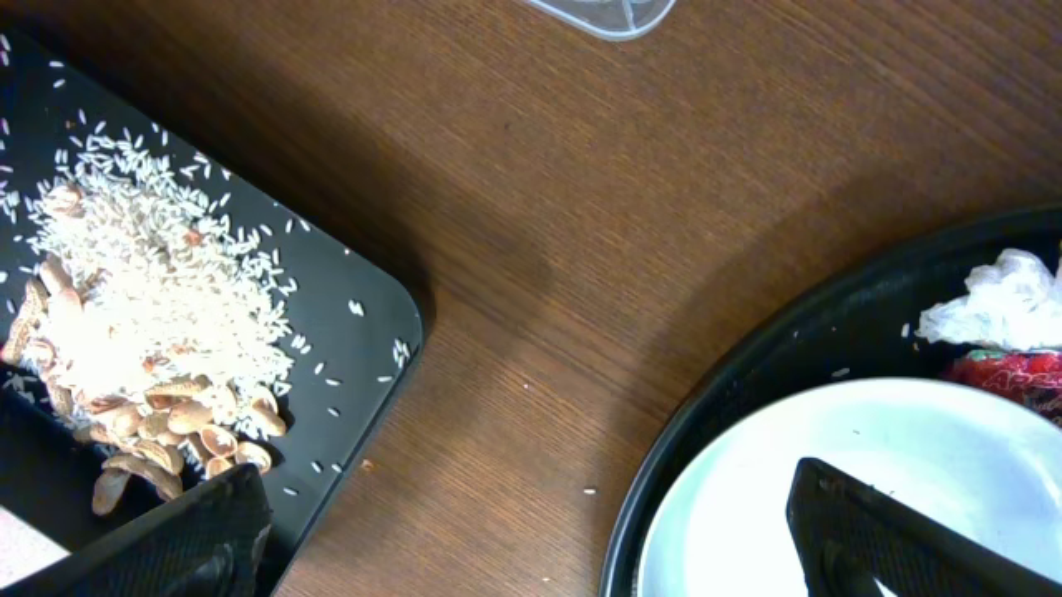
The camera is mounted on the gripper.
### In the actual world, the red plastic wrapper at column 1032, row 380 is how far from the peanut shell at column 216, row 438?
approximately 13.6 in

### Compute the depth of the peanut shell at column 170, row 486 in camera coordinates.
approximately 10.2 in

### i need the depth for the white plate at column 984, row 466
approximately 8.5 in

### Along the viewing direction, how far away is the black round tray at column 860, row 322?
approximately 8.4 in

